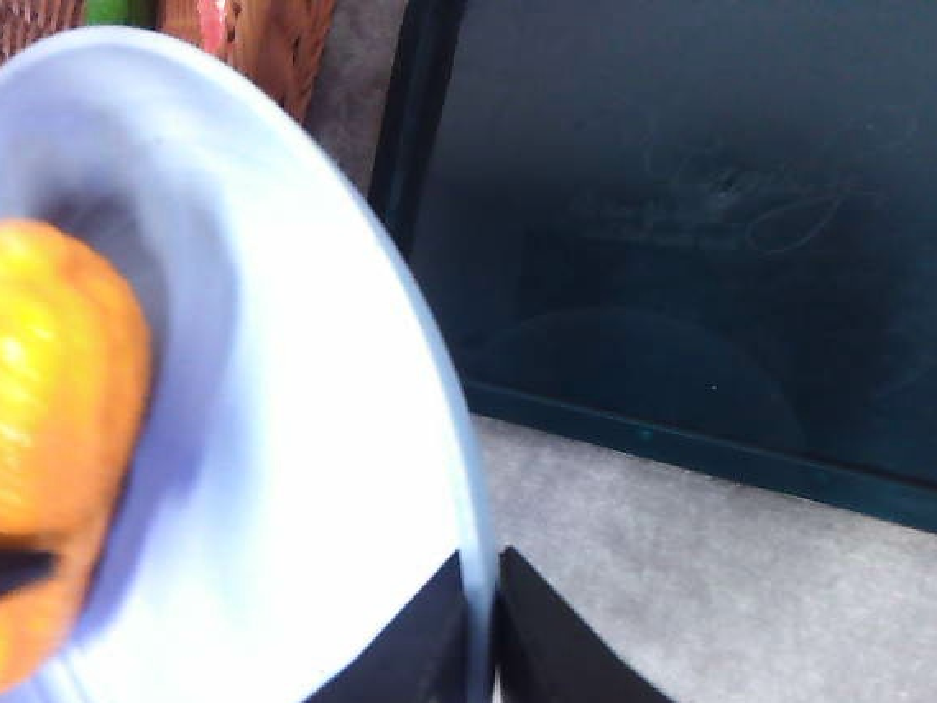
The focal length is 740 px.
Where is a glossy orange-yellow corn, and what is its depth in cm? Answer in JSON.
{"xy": [27, 411], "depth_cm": 14.8}
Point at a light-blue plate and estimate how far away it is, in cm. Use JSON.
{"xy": [303, 493], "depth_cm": 14.9}
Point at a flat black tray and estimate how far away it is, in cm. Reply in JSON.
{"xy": [732, 230], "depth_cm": 21.6}
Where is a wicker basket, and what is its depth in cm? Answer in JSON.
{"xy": [270, 43], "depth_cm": 26.9}
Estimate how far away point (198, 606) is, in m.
0.168
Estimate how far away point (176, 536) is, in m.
0.174
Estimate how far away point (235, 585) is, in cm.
16.2
